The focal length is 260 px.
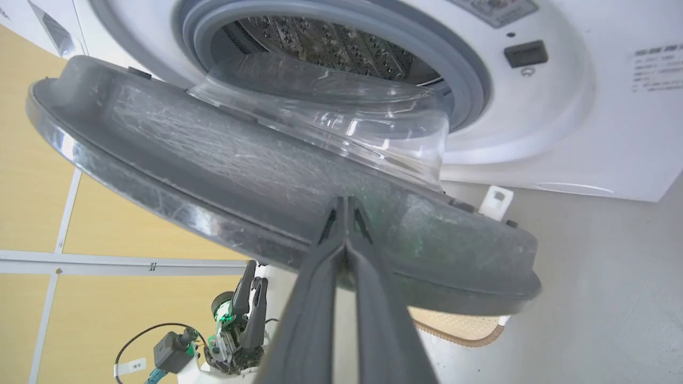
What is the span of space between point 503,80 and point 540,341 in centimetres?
55.1

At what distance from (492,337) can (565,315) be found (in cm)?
17.9

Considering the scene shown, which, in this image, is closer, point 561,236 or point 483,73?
point 483,73

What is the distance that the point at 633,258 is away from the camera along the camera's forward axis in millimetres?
420

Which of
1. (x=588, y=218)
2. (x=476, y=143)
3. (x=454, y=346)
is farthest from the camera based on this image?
(x=454, y=346)

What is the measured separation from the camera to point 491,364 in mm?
538

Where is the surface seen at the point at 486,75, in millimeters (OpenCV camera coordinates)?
(107, -83, 188)

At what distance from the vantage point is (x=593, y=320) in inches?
17.34

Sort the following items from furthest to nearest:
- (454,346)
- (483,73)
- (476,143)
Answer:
(454,346) > (476,143) > (483,73)

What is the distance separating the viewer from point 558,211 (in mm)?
507

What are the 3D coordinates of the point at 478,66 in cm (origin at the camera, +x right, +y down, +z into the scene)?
(9.7, -8.6, 18.2)

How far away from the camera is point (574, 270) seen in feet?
1.556

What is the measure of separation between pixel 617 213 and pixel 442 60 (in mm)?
517

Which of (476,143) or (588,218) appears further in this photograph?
(588,218)

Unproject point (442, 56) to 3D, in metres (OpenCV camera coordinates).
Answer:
(0.069, -0.090, 0.176)

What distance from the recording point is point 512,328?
526 mm

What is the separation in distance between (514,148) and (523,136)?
34mm

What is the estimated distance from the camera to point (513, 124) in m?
0.249

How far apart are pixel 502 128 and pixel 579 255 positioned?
399mm

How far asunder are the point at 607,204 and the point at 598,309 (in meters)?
0.188

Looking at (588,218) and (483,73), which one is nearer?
(483,73)

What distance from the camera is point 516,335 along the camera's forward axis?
0.519m

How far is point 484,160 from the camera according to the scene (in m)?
0.359
